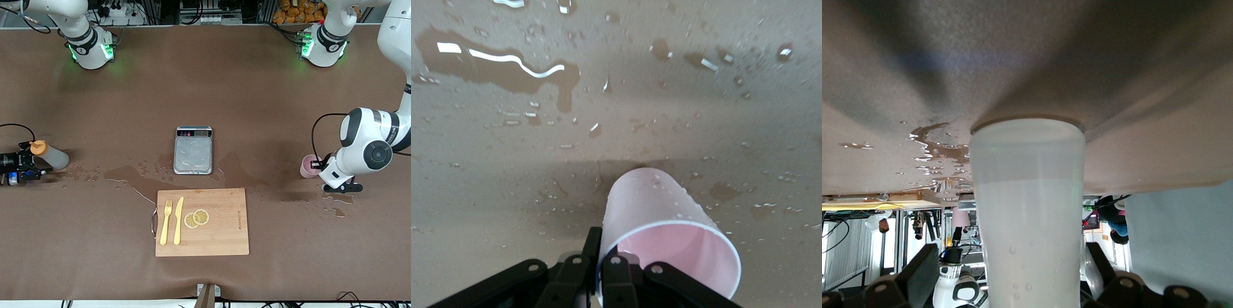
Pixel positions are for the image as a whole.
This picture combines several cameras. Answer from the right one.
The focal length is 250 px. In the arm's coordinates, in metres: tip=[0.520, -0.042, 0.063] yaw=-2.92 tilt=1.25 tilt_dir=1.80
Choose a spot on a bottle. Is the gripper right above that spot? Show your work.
Bottle: at (1027, 217)
Where the gripper would land: (1009, 145)
Offset right in the picture ≈ 0.011 m
Offset up in the picture ≈ 0.047 m, after correcting for the viewing angle (in raw pixels, the point is below the landing spot)
Picture right, in the arm's axes = (cos(yaw), sin(yaw)) = (cos(-2.92), sin(-2.92)) = (-0.976, -0.220)
Picture up, in the arm's axes = (-sin(yaw), cos(yaw)) = (0.220, -0.976)
Move = offset right · picture right + offset up · picture up = 0.011 · (-0.976, -0.220) + 0.047 · (0.220, -0.976) = (0.000, -0.048) m
New position = tip + move = (0.520, -0.042) + (0.000, -0.048) = (0.520, -0.090) m
Distance to move = √(0.000² + (-0.048)²) = 0.048 m
Lined up (within 0.02 m)? 0.048 ≥ 0.02, so no
